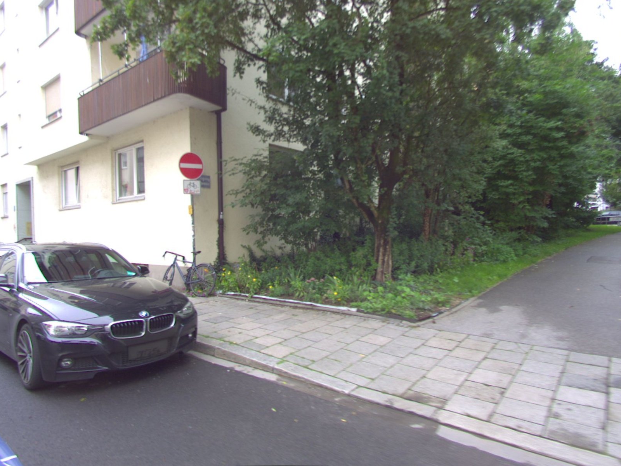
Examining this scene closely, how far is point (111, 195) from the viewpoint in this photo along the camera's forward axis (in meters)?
11.1

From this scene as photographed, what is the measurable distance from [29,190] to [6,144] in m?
3.27

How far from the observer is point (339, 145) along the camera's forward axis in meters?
6.37

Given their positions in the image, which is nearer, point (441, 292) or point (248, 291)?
point (441, 292)

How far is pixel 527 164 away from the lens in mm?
12558

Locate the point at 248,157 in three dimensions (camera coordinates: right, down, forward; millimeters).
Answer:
(-1648, -1960, 10222)

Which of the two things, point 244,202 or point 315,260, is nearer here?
point 315,260

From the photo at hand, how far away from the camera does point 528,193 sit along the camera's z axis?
499 inches

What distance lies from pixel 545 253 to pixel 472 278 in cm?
637

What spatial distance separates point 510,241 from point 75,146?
1386 cm

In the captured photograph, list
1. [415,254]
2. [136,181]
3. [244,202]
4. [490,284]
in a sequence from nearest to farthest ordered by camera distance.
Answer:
[490,284] < [415,254] < [244,202] < [136,181]

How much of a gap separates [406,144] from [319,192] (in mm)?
2319

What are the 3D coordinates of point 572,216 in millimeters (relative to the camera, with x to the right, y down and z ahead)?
(13760, -867, 21452)

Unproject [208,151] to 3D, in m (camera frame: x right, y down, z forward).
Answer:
(-2.43, -1.89, 9.06)

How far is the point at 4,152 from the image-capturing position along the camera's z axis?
17610 millimetres

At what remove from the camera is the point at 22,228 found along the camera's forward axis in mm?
16265

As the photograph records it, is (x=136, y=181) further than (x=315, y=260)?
Yes

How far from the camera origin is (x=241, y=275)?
7.95 metres

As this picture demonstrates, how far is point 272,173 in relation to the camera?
9016 millimetres

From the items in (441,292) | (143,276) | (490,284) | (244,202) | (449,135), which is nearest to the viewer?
(143,276)

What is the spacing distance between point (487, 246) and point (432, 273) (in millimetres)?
4054

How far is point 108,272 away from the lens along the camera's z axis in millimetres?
5978

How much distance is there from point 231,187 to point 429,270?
16.8ft
